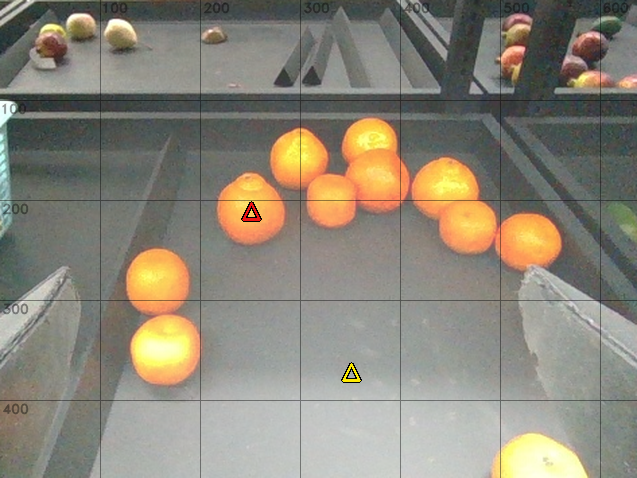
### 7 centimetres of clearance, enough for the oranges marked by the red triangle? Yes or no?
No.

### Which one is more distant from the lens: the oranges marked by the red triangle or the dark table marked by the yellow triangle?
The oranges.

